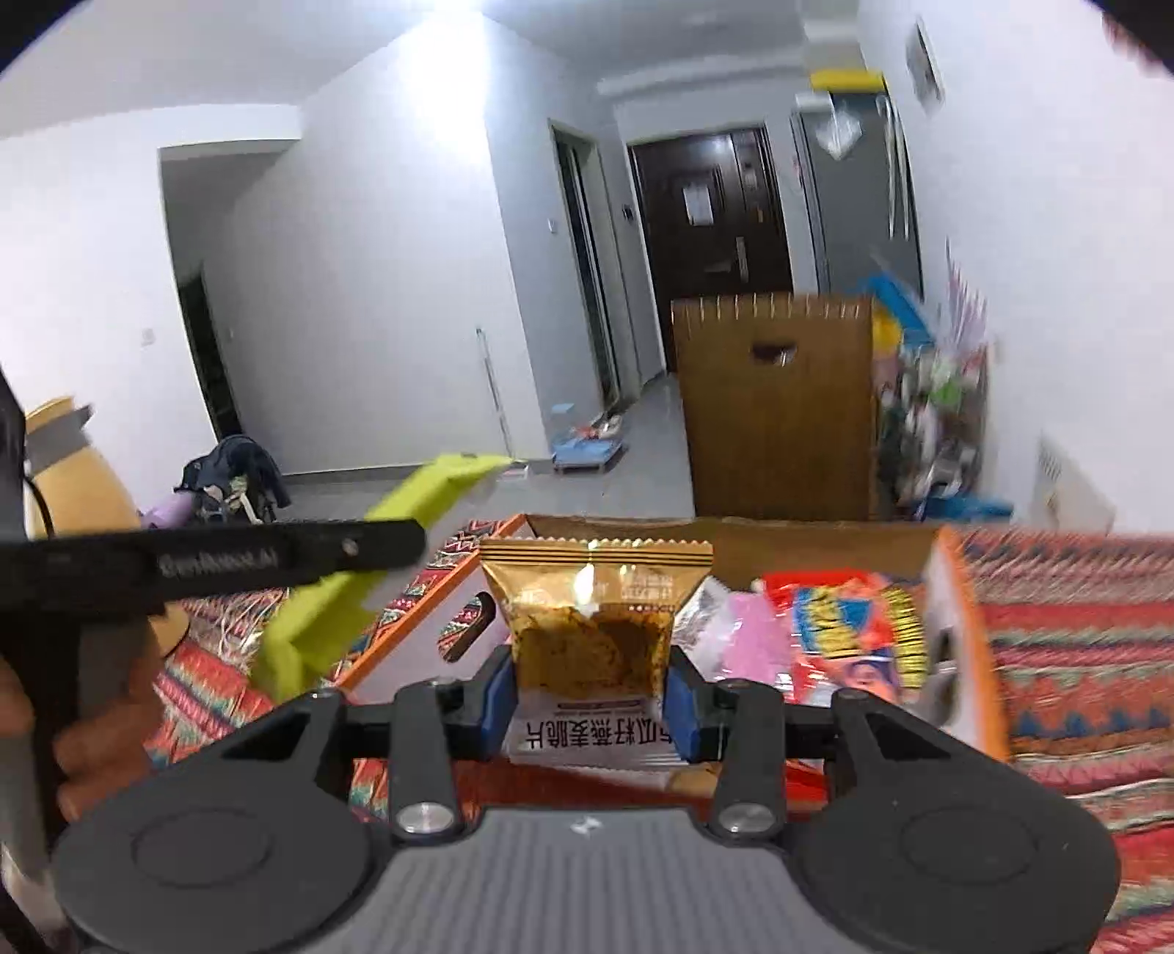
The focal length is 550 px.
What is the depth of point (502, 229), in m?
2.314
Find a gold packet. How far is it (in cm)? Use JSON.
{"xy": [588, 610], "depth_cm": 12.4}
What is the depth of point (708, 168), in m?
3.558
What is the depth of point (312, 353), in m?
3.081
